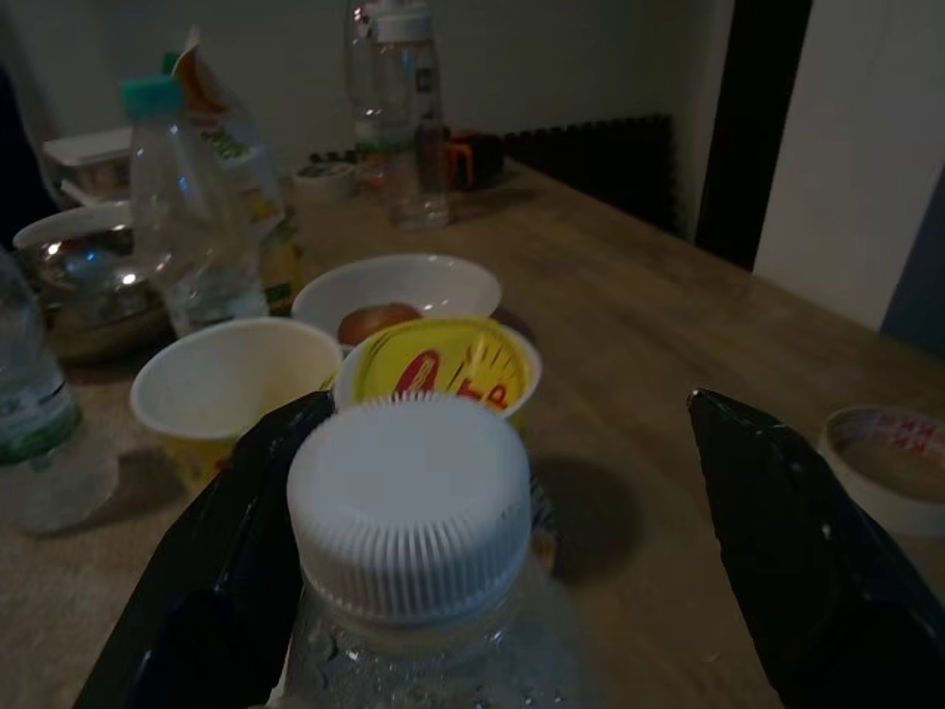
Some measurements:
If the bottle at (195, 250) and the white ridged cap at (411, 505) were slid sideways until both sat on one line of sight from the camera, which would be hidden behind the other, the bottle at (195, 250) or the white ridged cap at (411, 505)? The bottle.
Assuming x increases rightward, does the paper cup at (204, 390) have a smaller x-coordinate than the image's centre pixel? Yes.
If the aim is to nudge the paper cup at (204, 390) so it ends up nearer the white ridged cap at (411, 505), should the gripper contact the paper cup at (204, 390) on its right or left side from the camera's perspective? Left.
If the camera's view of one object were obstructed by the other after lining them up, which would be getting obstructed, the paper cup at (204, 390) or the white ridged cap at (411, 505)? The paper cup.
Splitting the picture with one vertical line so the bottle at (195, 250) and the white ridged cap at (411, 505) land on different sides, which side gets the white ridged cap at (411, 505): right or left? Right.
